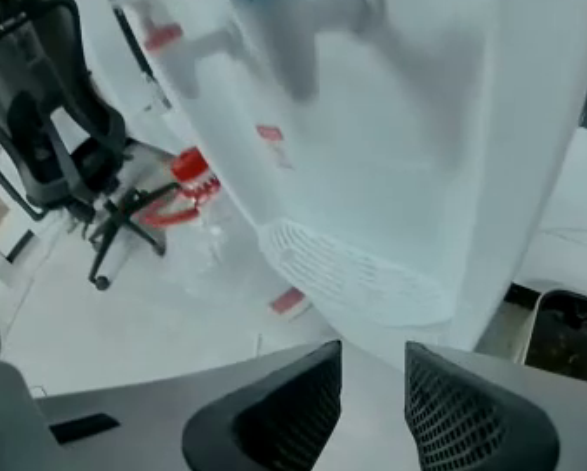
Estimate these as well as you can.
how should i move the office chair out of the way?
hold it by the backrest and roll it slowly on its casters, watching for anything on the floor.
Can you tell me whether the black bin at (x=577, y=338) or the point at (x=169, y=119) is closer to the camera?
the black bin at (x=577, y=338)
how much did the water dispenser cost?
i can't tell the price of it from a photo.
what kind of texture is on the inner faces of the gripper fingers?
they have a grid-like mesh texture.
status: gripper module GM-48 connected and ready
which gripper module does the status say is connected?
the status says it's gripper module GM-48.
what depth is the point at (x=316, y=155) at
(in cm) No need to be exact. Spell it out.
nineteen centimetres
